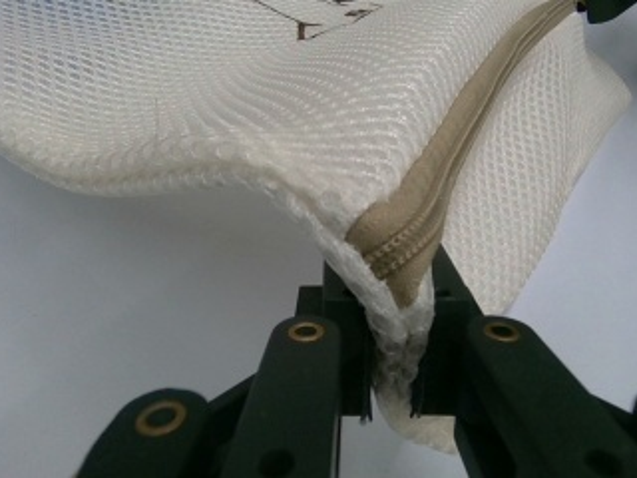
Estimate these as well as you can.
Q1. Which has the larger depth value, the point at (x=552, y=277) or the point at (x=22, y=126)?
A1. point at (x=552, y=277)

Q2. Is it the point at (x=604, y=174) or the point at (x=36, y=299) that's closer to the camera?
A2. point at (x=36, y=299)

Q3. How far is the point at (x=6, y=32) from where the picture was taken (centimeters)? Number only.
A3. 13.2

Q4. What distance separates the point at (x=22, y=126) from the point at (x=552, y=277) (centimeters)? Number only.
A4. 19.1

